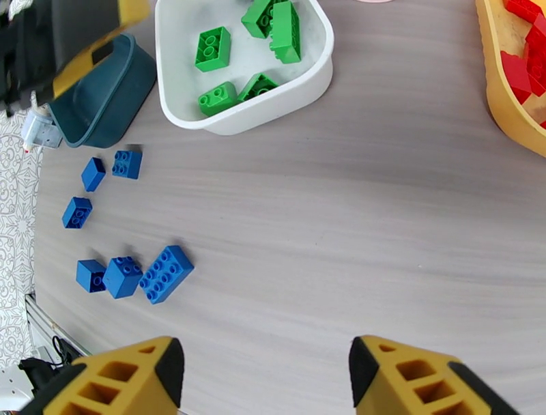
Is the green lego brick near <215, 42> less than 25 inches from where the fingers end? Yes or no?

yes

What is the projected distance from the fingertips to the blue brick near <171, 267> along the approach direction? Reply in plain English.

Moving straight along its axis, the tool tip reaches the level of the blue brick near <171, 267> after 6.2 inches.

Could you tell me how far to the left or right the blue brick near <171, 267> is from the fingers? Reply in plain English.

The horizontal offset in the image from the tool tip to the blue brick near <171, 267> is 4.0 inches left.

